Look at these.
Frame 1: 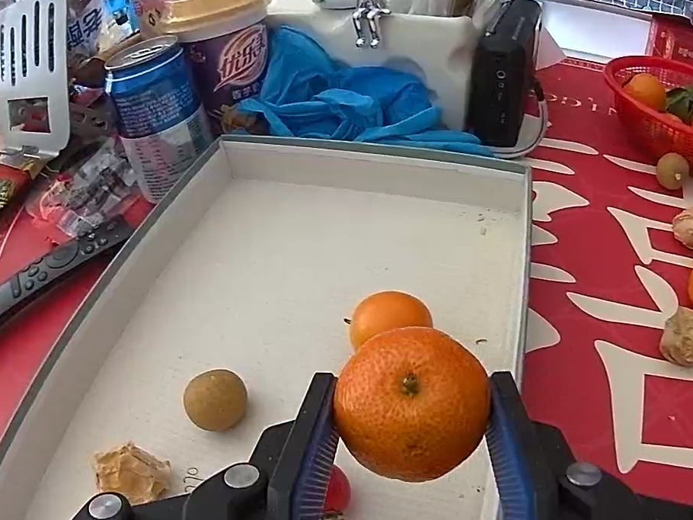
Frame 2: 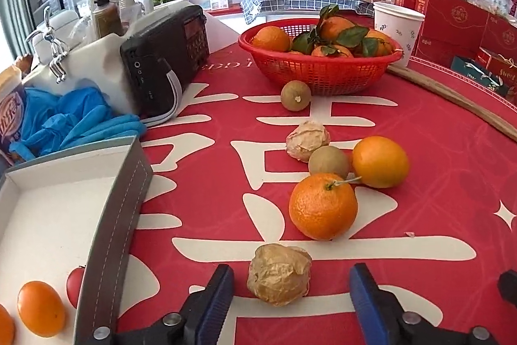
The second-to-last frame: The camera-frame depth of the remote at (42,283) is 23.2 centimeters.
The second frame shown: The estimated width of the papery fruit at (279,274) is 2.7 centimeters.
